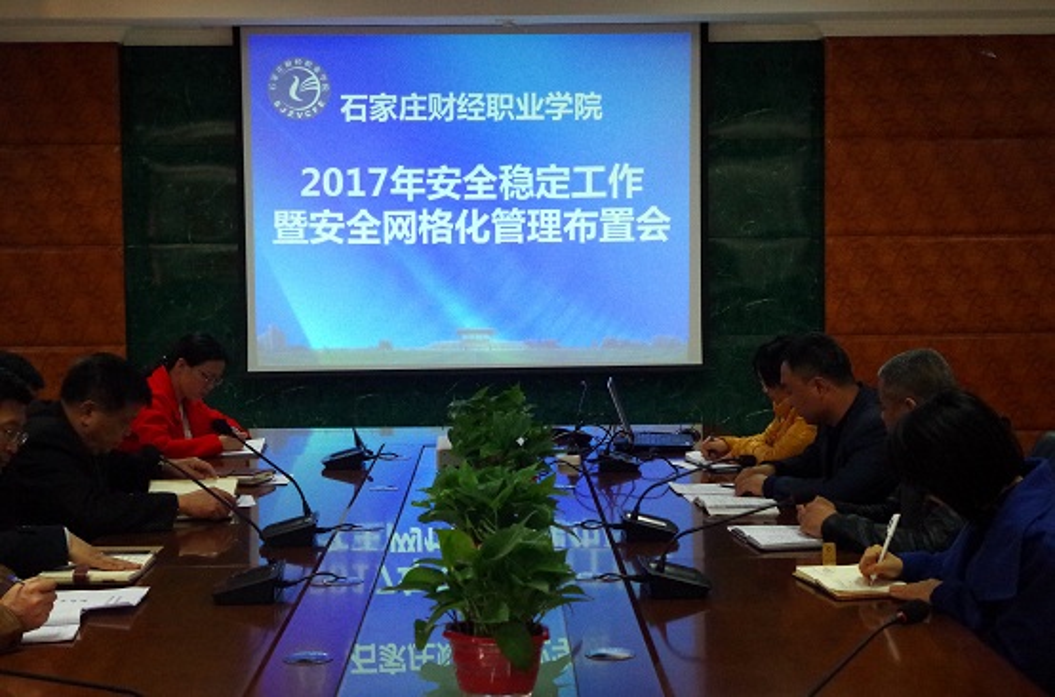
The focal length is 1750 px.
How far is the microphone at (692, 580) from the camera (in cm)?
369.5
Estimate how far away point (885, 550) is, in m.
3.663
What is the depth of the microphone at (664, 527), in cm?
437.4
